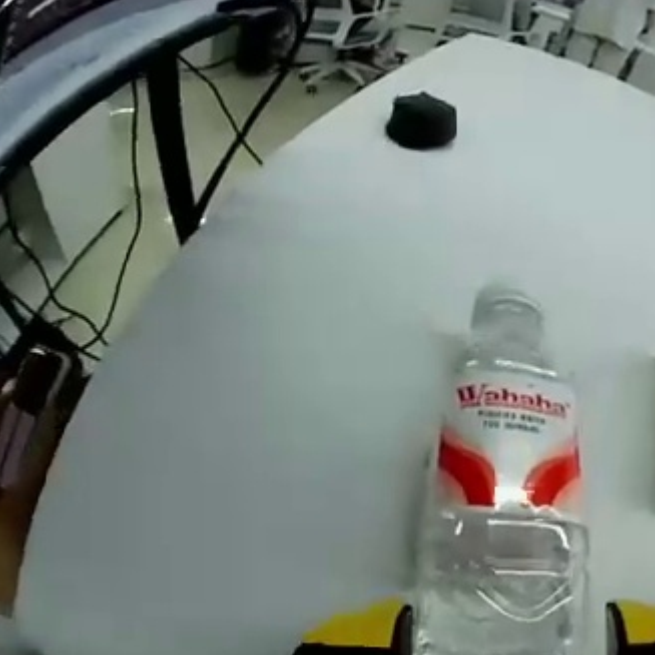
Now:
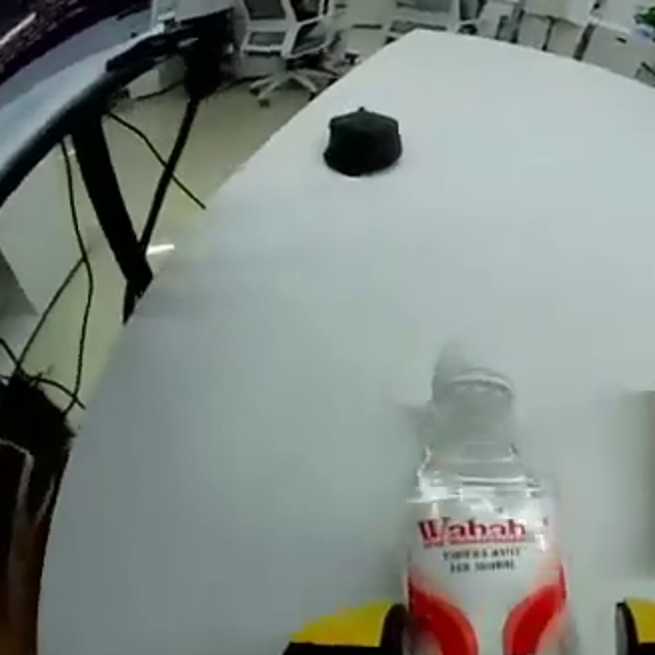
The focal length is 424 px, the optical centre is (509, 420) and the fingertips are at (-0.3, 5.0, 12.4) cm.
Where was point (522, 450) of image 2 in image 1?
[551, 362]
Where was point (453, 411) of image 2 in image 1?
[490, 328]
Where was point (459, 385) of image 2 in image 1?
[499, 304]
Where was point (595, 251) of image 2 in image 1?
[622, 241]
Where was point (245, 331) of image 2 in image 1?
[298, 259]
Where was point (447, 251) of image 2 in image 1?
[490, 219]
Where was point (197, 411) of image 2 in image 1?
[243, 318]
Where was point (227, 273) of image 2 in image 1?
[283, 213]
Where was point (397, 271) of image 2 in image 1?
[444, 228]
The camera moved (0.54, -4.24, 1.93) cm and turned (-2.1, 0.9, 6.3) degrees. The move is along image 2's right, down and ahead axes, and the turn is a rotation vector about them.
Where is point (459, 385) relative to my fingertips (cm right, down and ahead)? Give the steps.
Same point in image 1: (499, 304)
Lens distortion: small
Without the rotation = (499, 304) rotated by (2.1, -0.9, -6.3) degrees = (479, 289)
Shift in y = 289 - 385 = -96 px
Pixels from centre = 289 - 420 = -131 px
Depth = (focal length · move down - pixels from centre · move ahead) / shift = (424 · (-4.24) - (-131) · 1.93) / (-96) = (-1797.76 - (-252.83)) / (-96) = -1544.93 / (-96) = 16.1 cm
Right of the camera = (x - centre x) · depth / focal length = (459 - 509) · 16.1 / 424 = -1.9 cm
Down from the camera = (y - centre y) · depth / focal length = (385 - 420) · 16.1 / 424 = -1.3 cm
From the fingertips = (right, down, depth) - fingertips = (-1.9, -1.3, 16.1) - (-0.3, 5.0, 12.4) = (-1.6, -6.3, 3.7) cm
Is that point where the fingertips would close? no
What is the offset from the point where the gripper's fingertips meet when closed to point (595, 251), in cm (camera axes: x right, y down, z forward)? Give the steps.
Same point in image 1: (622, 241)
Lens distortion: too large to triangulate
Depth by eye ≈ 28.9 cm
Right of the camera ≈ 6.4 cm
Down from the camera ≈ -12.4 cm
From the fingertips = (right, down, depth) - fingertips = (6.4, -12.4, 28.9) - (-0.3, 5.0, 12.4) = (6.7, -17.4, 16.5) cm
Is that point where the fingertips would close? no
